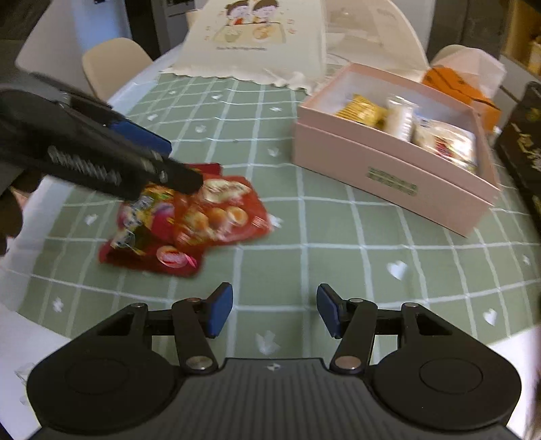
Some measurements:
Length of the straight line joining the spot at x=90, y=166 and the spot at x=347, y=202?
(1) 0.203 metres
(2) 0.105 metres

1

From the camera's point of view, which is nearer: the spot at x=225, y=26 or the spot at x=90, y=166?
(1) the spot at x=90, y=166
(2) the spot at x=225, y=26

1

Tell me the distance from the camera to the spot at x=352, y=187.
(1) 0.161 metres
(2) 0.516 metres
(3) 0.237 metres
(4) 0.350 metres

3

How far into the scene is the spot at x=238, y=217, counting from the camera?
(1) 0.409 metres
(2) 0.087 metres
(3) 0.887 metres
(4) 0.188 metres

4

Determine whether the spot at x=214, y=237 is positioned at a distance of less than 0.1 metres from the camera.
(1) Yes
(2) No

2

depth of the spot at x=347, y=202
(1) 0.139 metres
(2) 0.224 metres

2

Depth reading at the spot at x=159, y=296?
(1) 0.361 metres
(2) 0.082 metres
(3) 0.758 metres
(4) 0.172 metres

4

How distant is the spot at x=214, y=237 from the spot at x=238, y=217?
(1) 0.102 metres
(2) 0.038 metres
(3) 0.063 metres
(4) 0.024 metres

4

